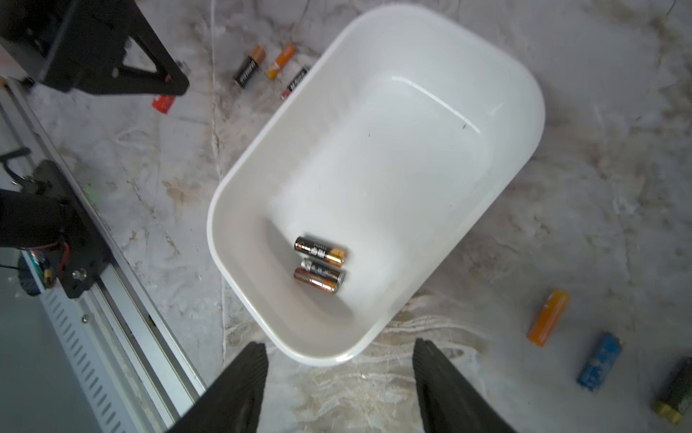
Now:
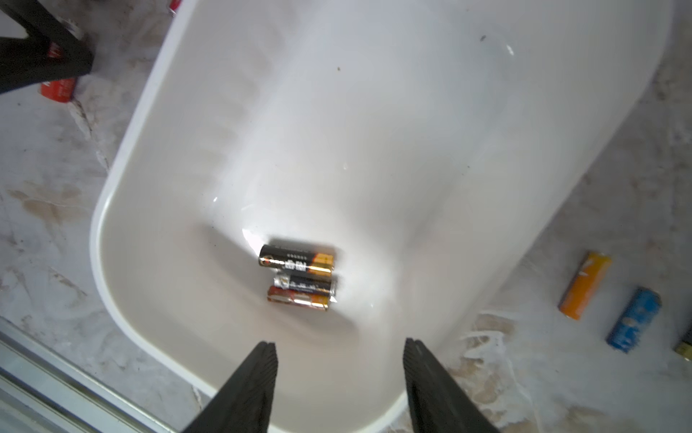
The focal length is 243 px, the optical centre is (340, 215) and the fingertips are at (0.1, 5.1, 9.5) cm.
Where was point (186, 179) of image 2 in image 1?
[267, 185]
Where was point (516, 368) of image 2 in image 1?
[488, 389]
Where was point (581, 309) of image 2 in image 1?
[543, 337]
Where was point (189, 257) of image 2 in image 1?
[252, 233]
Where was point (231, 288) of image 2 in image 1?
[272, 262]
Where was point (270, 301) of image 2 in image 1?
[295, 278]
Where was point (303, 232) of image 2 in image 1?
[329, 233]
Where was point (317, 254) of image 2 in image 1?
[334, 249]
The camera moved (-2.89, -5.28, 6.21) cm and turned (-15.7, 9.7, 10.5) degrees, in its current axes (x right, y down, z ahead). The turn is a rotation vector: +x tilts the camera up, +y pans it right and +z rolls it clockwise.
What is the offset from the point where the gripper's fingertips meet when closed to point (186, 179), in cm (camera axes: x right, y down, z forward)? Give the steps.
Same point in image 1: (267, 185)
Lens distortion: small
With the camera's turn undone = (267, 185) rotated by (15.7, -9.7, -10.5) degrees = (200, 129)
Disparity in y = 129 - 179 = -50 px
Pixels from centre = 129 - 215 = -86 px
Depth = (focal length × move down - pixels from centre × move ahead) / disparity = (243 × (-5.28) - (-86) × 6.21) / (-50) = (-1283.04 - (-534.06)) / (-50) = -748.98 / (-50) = 15.0 cm
Right of the camera = (x - centre x) × depth / focal length = (186 - 340) × 15.0 / 243 = -9.5 cm
Down from the camera = (y - centre y) × depth / focal length = (179 - 215) × 15.0 / 243 = -2.2 cm
From the fingertips = (right, down, depth) - fingertips = (-9.5, -2.2, 15.0) - (0.1, 5.1, 9.5) = (-9.6, -7.3, 5.5) cm
If I closed now, would that point be between the fingertips? no
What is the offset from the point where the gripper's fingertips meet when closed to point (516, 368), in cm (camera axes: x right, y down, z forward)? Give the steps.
Same point in image 1: (488, 389)
Lens distortion: small
With the camera's turn undone = (488, 389) rotated by (15.7, -9.7, -10.5) degrees = (441, 274)
Disparity in y = 274 - 368 = -94 px
Pixels from centre = 274 - 215 = 59 px
Depth = (focal length × move down - pixels from centre × move ahead) / disparity = (243 × (-5.28) - 59 × 6.21) / (-94) = (-1283.04 - 366.39) / (-94) = -1649.43 / (-94) = 17.5 cm
Right of the camera ≈ 12.7 cm
Down from the camera ≈ 10.3 cm
From the fingertips = (right, down, depth) - fingertips = (12.7, 10.3, 17.5) - (0.1, 5.1, 9.5) = (12.6, 5.2, 8.0) cm
If I closed now, would that point be between the fingertips? no
